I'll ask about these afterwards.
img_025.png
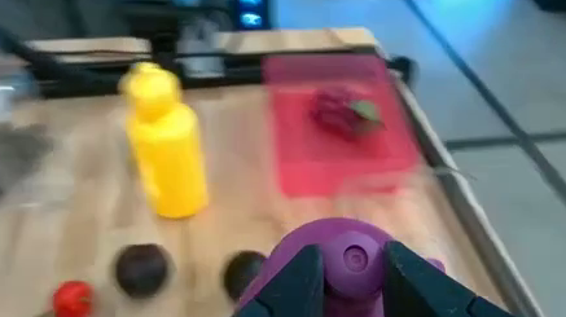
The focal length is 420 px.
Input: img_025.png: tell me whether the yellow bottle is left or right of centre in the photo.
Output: Left
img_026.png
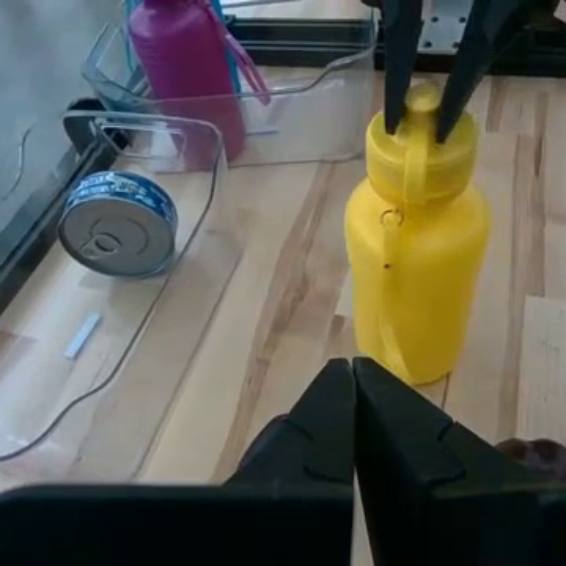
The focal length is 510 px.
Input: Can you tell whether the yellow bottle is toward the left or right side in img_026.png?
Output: Right
